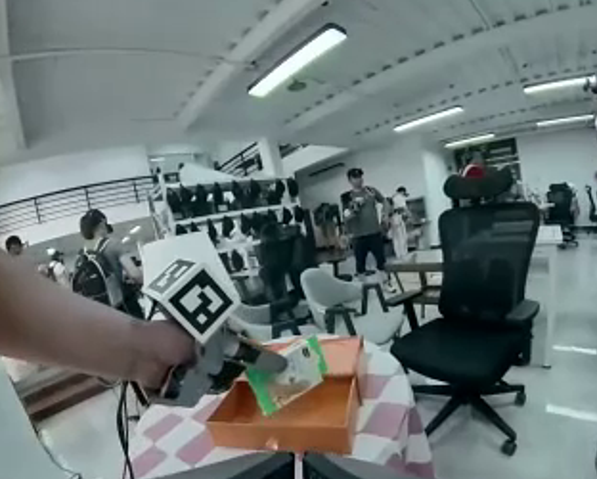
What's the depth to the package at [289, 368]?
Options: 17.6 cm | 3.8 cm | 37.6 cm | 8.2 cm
37.6 cm

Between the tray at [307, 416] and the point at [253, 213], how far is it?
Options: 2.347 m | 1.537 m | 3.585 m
3.585 m

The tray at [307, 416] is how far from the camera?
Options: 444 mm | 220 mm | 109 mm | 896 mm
444 mm

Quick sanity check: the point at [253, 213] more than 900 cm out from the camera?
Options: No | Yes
No

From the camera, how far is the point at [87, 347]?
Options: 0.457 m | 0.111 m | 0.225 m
0.225 m

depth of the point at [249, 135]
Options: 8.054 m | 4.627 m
4.627 m

